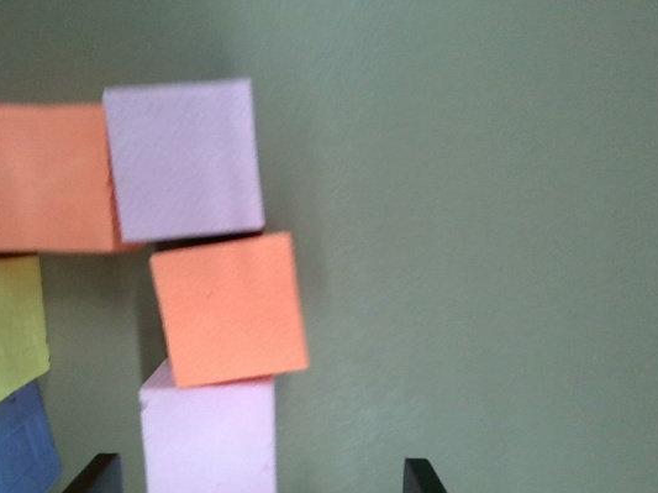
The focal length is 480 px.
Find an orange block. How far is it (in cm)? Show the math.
Location: (229, 295)
Edge pixels: (219, 243), (240, 379)
Size in the image = sqrt((240 - 219)^2 + (379 - 243)^2) = 138 px
Physical size: about 5.7 cm
Depth = focal length * physical size / size in the image = 480 * 5.7 / 138 = 19.8 cm
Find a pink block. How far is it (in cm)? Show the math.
Location: (206, 435)
Edge pixels: (143, 440), (274, 436)
Size in the image = sqrt((274 - 143)^2 + (440 - 436)^2) = 131 px
Physical size: about 5.6 cm
Depth = focal length * physical size / size in the image = 480 * 5.6 / 131 = 20.5 cm
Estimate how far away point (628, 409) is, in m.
0.286
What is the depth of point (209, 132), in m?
0.188
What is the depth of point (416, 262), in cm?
26.5
